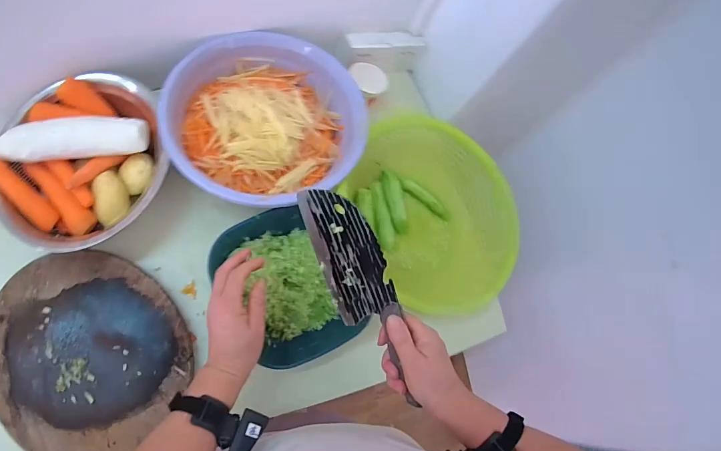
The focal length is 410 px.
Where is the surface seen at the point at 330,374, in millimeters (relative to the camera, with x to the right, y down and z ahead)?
(-42, 237, 627)

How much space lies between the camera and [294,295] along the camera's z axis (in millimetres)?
586

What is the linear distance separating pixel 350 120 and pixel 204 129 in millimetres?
228

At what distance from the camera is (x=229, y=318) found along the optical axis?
41.5 cm

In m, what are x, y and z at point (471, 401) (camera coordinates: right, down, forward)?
(0.122, 0.175, 0.384)

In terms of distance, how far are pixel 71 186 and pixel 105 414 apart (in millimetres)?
335

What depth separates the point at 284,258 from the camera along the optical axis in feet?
1.936

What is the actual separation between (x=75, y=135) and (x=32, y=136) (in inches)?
2.89

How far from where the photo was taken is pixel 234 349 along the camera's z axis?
41.0 cm

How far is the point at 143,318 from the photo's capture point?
496mm

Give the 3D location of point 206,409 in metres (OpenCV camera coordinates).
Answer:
(-0.150, 0.188, 0.364)

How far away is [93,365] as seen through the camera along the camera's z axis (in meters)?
0.451

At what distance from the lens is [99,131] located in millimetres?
479

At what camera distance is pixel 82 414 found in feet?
1.383

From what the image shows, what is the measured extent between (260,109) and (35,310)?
449 mm

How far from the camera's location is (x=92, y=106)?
513 millimetres
